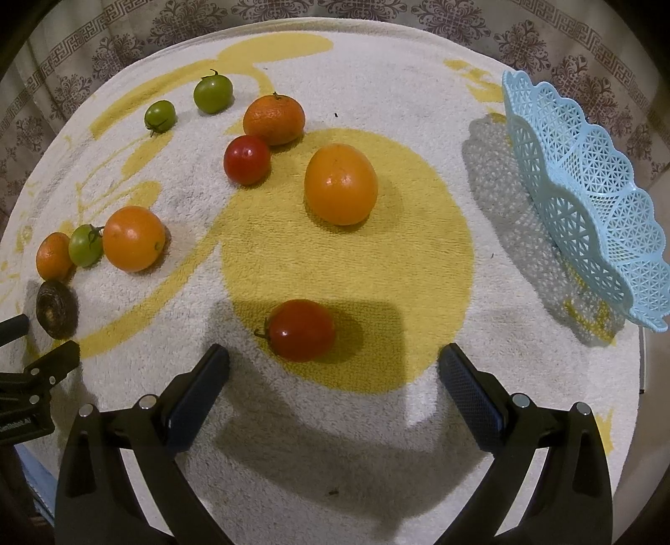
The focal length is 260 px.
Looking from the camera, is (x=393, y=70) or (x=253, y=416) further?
(x=393, y=70)

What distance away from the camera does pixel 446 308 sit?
0.114 meters

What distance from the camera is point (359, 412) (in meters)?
0.101

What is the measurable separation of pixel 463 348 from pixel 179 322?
0.460ft

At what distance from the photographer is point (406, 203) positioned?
134 millimetres

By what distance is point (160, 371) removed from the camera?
104 mm

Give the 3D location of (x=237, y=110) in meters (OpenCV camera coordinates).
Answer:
(-0.078, -0.134, 0.169)

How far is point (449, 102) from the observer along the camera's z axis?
0.169 meters

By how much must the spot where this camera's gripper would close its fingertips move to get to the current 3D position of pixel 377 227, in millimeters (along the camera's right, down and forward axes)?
(22, -61, 1)

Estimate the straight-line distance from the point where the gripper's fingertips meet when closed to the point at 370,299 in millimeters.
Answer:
33

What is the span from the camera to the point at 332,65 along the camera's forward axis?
7.54 inches

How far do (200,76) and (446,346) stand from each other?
1.083 ft

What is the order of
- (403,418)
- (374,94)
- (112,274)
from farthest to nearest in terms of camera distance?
(374,94) > (112,274) > (403,418)

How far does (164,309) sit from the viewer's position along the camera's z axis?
115 mm

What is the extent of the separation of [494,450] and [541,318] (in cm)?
9.1

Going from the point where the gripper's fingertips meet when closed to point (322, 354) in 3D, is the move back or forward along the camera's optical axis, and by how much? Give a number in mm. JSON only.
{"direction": "back", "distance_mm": 32}

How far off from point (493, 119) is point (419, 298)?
18.9 centimetres

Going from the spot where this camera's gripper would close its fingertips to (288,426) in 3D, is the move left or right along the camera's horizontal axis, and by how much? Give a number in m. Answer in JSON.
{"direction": "left", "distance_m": 0.020}

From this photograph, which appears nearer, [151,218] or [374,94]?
[151,218]

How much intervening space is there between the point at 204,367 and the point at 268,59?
0.956 feet

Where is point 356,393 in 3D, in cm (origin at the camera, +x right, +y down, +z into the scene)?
(1.0, 5.2, 10.3)

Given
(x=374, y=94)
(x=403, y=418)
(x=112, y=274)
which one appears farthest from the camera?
(x=374, y=94)

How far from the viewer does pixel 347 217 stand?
0.116 meters

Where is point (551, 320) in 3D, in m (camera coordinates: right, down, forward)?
(0.126, 0.026, 0.106)

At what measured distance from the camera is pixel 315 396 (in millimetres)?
103

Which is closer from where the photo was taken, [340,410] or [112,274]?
[340,410]

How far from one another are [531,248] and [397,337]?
101mm
